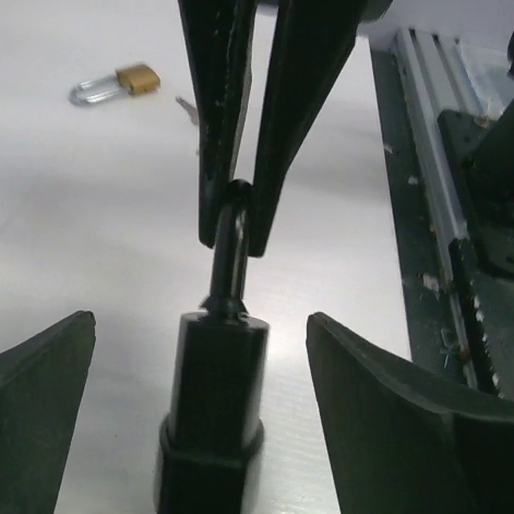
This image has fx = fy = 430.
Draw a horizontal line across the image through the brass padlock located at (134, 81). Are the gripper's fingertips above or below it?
In the image, the gripper's fingertips are below the brass padlock located at (134, 81).
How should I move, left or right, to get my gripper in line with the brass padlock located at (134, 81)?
For the brass padlock located at (134, 81), it's left.
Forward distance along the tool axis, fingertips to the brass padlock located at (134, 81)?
It's 0.258 m.
